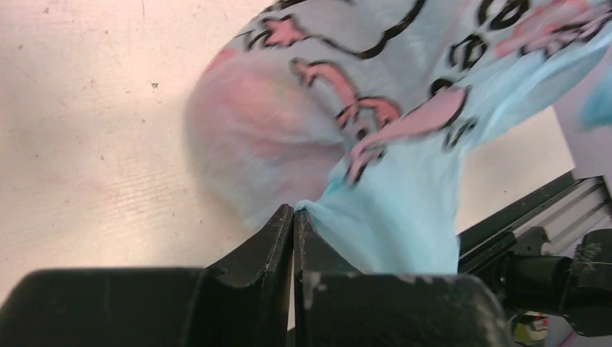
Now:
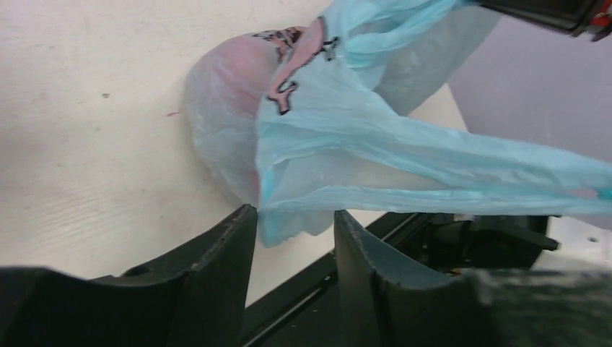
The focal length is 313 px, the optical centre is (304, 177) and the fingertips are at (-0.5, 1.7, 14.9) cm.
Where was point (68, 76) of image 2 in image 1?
[118, 63]
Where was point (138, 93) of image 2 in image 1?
[189, 83]
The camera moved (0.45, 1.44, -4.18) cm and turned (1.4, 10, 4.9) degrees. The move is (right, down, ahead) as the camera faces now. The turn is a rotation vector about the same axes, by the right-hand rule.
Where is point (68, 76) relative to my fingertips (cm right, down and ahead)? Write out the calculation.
Match in image 1: (118, 63)
Lens distortion: small
With the camera's turn undone = (118, 63) rotated by (-1.4, -10, -4.9) degrees = (26, 78)
Disparity in x = 26 - 68 = -42 px
Pixels from centre = 26 - 304 = -278 px
Depth = (focal length · move right - pixels from centre · move ahead) / disparity = (313 · 0.45 - (-278) · (-4.18)) / (-42) = (140.85 - 1162.04) / (-42) = -1021.19 / (-42) = 24.3 cm
Right of the camera ≈ -18.6 cm
Down from the camera ≈ -7.9 cm
Offset = (right, down, depth) - fingertips = (-18.6, -7.9, 24.3) - (-0.5, 1.7, 14.9) = (-18.1, -9.6, 9.4) cm
Between the fingers? no
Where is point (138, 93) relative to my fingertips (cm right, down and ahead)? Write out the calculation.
Match in image 1: (189, 83)
Lens distortion: small
With the camera's turn undone = (189, 83) rotated by (-1.4, -10, -4.9) degrees = (115, 97)
Disparity in x = 115 - 138 = -23 px
Pixels from centre = 115 - 304 = -189 px
Depth = (focal length · move right - pixels from centre · move ahead) / disparity = (313 · 0.45 - (-189) · (-4.18)) / (-23) = (140.85 - 790.02) / (-23) = -649.17 / (-23) = 28.2 cm
Right of the camera = (x - centre x) · depth / focal length = (138 - 304) · 28.2 / 313 = -15.0 cm
Down from the camera = (y - centre y) · depth / focal length = (93 - 177) · 28.2 / 313 = -7.6 cm
Offset = (right, down, depth) - fingertips = (-15.0, -7.6, 28.2) - (-0.5, 1.7, 14.9) = (-14.5, -9.3, 13.3) cm
Between the fingers? no
